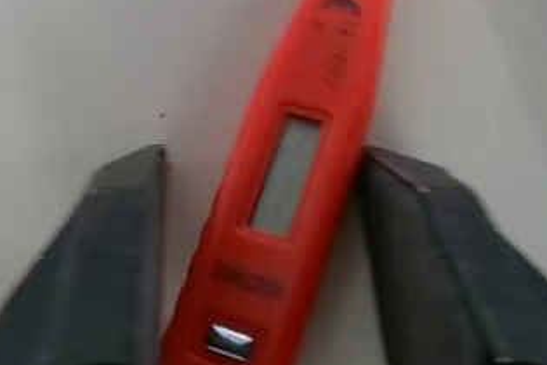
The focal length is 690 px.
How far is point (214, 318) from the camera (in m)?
0.090
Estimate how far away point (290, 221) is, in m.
0.093
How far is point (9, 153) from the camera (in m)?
0.098
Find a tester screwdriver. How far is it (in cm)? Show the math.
Location: (285, 223)
Endpoints: (238, 134), (354, 171)
Apparent size = sqrt((354 - 238)^2 + (171 - 134)^2) = 122 px
True size: about 1.8 cm
Distance from the camera = focal length * true size / apparent size = 690 * 1.8 / 122 = 10.2 cm
